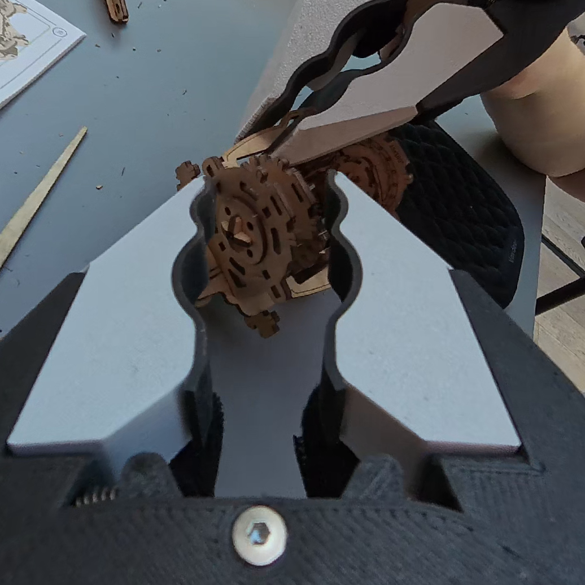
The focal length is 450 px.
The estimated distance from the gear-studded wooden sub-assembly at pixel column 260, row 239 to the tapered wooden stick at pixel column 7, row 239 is 9.7cm.
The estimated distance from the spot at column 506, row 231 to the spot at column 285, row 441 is 22.2cm.
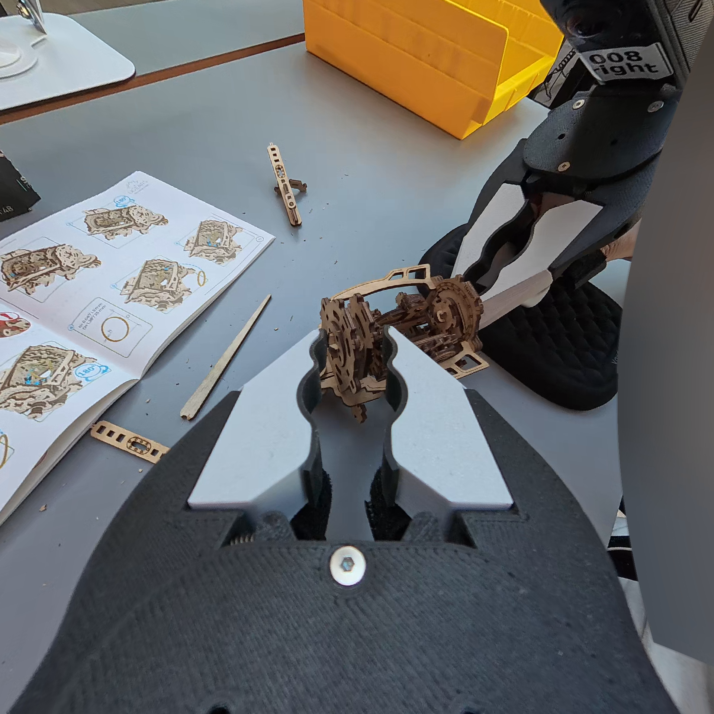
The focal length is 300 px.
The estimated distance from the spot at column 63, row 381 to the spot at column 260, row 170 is 24.5cm.
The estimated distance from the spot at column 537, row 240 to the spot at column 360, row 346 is 12.8cm.
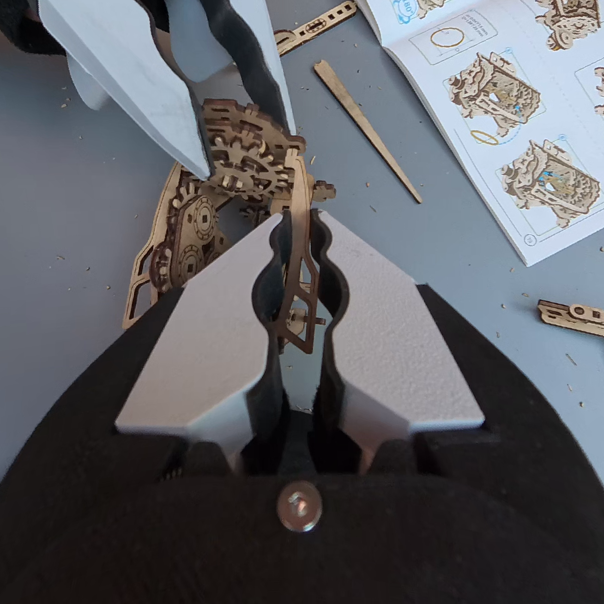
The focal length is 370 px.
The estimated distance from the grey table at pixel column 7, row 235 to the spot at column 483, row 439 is 25.2cm.
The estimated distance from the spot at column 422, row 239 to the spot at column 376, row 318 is 12.4cm.
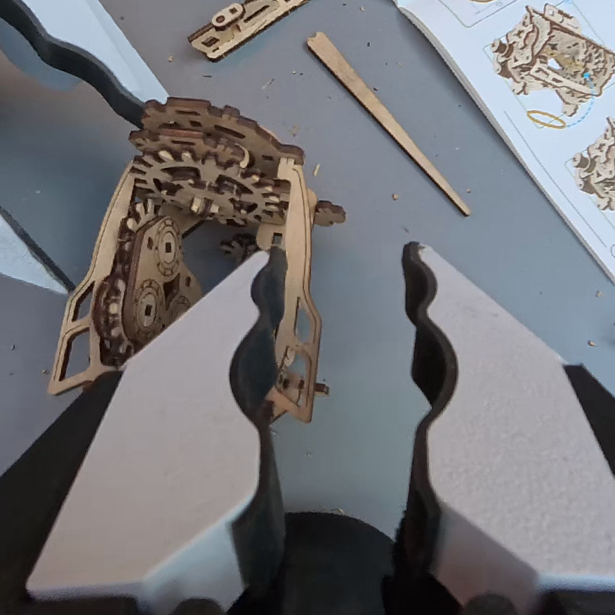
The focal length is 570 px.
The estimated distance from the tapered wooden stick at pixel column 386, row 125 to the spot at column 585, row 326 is 11.2cm.
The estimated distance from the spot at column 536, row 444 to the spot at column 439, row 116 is 18.5cm.
